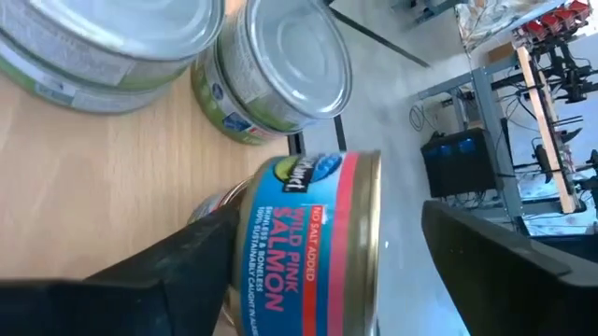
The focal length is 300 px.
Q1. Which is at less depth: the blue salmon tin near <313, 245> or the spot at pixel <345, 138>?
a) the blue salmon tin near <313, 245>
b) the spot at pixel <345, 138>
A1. a

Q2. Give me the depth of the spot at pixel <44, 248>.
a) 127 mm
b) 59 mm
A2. a

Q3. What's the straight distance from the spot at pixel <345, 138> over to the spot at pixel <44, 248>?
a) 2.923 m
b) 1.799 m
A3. b

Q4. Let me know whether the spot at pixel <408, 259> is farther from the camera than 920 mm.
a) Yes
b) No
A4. a

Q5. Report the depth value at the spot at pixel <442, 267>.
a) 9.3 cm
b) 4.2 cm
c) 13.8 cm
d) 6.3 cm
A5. a

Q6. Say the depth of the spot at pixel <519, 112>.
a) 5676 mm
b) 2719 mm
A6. b

